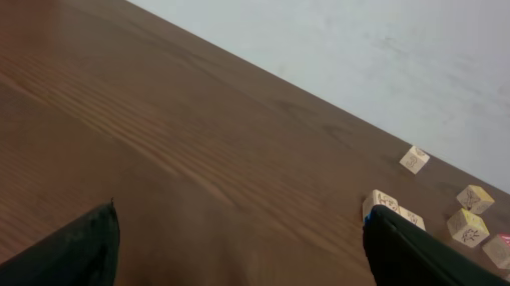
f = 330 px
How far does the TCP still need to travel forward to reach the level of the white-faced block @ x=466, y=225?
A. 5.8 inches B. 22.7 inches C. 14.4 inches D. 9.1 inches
D

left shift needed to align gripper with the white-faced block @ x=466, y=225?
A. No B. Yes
A

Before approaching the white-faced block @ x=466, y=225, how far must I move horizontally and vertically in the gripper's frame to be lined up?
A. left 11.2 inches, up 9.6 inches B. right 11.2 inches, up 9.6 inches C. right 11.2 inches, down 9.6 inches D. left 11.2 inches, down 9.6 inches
C

